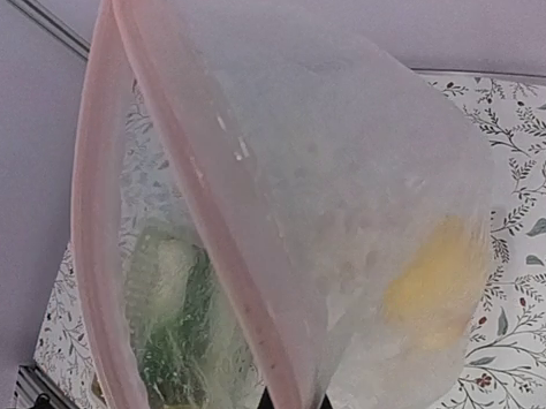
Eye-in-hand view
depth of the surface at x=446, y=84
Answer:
49.0 centimetres
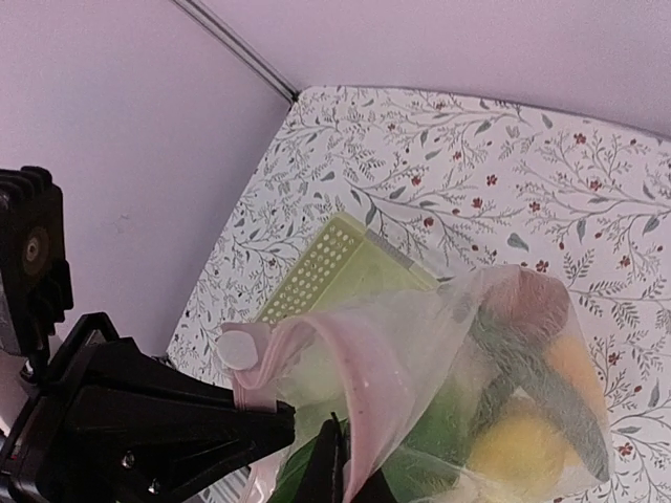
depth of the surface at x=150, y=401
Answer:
10.3 centimetres
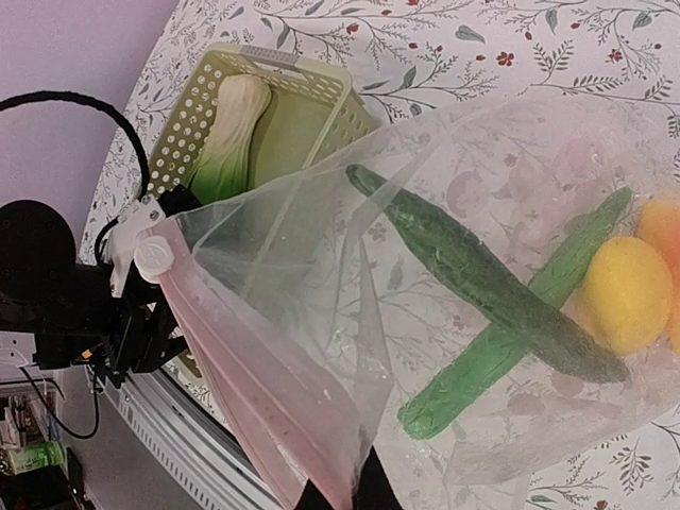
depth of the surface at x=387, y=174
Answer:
30.4 centimetres
